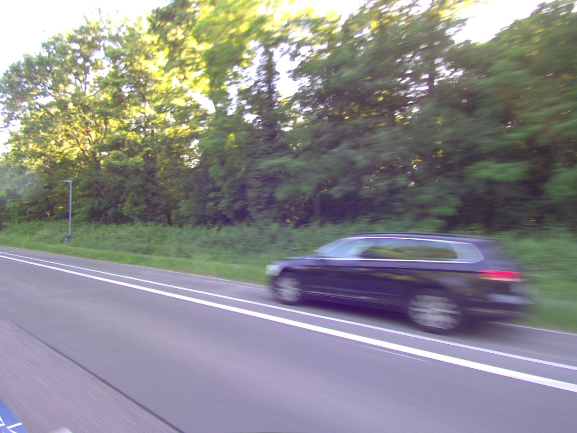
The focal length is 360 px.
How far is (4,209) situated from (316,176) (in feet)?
170

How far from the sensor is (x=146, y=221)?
33.1 m

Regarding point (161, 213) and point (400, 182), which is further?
point (161, 213)

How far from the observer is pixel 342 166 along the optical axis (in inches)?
665

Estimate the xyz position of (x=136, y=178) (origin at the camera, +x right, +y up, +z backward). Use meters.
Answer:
(-13.48, 3.26, -31.24)

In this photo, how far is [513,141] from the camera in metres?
13.3

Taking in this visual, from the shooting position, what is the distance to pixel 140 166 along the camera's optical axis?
2927 centimetres

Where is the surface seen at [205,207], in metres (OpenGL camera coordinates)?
(-6.10, 0.63, -25.91)

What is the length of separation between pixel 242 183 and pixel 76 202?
2590 cm

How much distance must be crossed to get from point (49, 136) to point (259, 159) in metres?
26.2

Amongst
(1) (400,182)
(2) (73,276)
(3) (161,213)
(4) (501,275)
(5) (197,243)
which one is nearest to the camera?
(4) (501,275)

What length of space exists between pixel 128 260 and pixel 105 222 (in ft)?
80.0

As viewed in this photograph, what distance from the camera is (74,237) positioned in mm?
30659

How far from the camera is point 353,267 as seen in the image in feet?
20.4

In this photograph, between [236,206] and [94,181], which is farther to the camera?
[94,181]

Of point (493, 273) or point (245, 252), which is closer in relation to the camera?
point (493, 273)

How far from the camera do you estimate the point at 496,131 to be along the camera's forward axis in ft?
46.5

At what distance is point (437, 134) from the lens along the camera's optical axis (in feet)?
46.7

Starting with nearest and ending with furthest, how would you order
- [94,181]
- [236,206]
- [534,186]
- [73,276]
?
[73,276] → [236,206] → [534,186] → [94,181]

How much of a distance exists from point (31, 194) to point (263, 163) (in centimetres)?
3627

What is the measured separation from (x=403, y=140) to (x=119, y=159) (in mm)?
24543

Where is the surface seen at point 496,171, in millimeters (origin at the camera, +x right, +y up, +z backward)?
(7181, 1529, -12837)

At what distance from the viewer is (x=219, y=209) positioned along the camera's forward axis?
21616mm
